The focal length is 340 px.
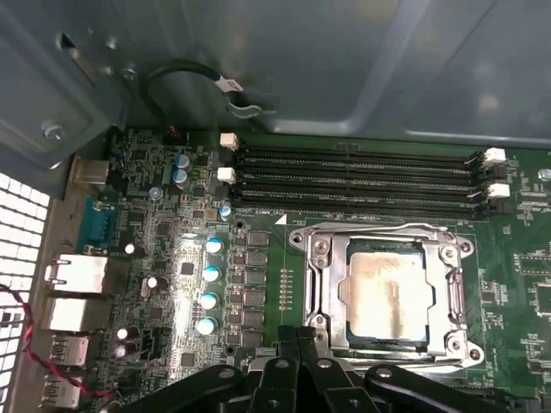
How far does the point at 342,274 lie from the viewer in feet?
0.59

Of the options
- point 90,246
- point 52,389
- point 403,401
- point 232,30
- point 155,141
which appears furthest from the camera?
point 155,141

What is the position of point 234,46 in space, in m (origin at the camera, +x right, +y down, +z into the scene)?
(-0.016, -0.069, 0.142)

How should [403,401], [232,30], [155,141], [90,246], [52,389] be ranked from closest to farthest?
[403,401] < [232,30] < [52,389] < [90,246] < [155,141]

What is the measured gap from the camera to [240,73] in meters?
0.16

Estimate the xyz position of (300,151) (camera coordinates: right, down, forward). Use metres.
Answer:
(0.016, -0.034, 0.201)

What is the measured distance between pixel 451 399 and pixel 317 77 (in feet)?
0.45

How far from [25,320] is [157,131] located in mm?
118

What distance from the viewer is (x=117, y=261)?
169mm

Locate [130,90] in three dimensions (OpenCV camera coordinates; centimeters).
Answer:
(-6.9, -5.8, 16.3)

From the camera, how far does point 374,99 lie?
0.560 ft

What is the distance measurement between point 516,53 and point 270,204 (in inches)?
5.05

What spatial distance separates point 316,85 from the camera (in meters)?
0.17

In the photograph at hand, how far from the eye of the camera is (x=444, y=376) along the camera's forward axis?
6.79 inches

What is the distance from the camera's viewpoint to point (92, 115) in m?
0.14

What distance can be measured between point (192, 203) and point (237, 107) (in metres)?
0.06

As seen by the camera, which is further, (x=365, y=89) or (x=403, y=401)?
(x=365, y=89)

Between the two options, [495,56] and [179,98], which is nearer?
[495,56]

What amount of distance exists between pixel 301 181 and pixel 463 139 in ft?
0.33

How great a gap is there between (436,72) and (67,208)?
0.599ft

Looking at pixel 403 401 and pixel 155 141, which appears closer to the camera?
pixel 403 401

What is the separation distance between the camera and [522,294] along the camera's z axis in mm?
184

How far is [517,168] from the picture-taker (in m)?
0.20
